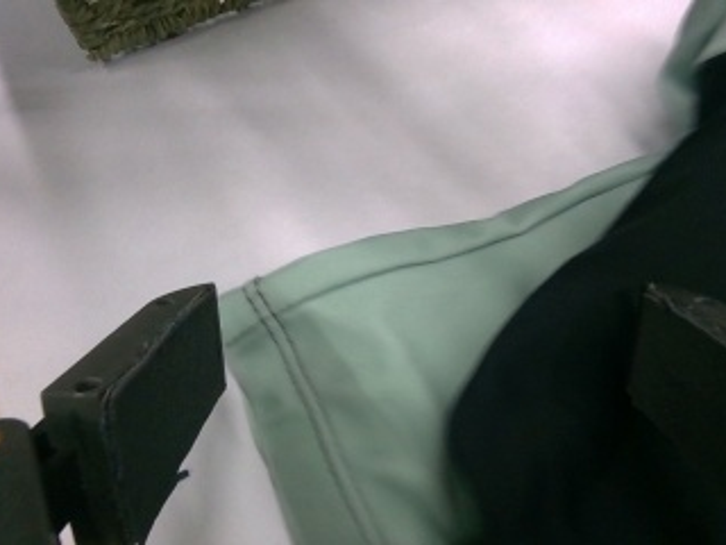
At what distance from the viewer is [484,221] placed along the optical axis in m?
0.139

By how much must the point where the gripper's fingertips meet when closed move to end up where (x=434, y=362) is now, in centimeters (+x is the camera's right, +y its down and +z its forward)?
(0.3, 1.4, 0.0)

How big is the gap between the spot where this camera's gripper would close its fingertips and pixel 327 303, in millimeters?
23

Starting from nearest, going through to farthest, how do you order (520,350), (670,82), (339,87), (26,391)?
(520,350) < (26,391) < (670,82) < (339,87)

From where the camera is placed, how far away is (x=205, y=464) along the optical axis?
0.116 meters

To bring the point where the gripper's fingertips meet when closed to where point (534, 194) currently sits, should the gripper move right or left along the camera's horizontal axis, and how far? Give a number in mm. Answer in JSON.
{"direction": "right", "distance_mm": 38}

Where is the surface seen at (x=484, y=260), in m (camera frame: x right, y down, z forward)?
(0.032, -0.003, 0.129)

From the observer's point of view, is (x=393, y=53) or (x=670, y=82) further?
(x=393, y=53)

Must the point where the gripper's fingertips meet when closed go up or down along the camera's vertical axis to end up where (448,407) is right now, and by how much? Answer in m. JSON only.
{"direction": "down", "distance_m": 0.023}

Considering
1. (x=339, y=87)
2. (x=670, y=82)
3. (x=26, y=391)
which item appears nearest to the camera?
(x=26, y=391)

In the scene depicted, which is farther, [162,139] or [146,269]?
[162,139]

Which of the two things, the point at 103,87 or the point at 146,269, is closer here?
the point at 146,269

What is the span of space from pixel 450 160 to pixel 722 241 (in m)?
0.076

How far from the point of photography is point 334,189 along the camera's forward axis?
0.151m

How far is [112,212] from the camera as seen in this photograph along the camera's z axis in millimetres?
151

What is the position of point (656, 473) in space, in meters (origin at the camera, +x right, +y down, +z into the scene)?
(0.057, 0.039, 0.092)

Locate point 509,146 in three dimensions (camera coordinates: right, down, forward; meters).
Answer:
(0.047, -0.040, 0.155)

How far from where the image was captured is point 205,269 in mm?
140

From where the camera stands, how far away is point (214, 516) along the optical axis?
4.31 inches

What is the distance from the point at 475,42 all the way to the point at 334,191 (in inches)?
3.35

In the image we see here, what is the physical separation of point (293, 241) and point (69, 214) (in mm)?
70

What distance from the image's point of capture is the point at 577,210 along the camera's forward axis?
13.6 centimetres

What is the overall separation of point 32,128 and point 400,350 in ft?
0.493

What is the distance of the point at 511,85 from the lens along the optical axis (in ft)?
0.554

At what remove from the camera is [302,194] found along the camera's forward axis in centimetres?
15.1

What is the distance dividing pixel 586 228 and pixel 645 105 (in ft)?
0.205

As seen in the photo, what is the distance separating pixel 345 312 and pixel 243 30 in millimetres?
133
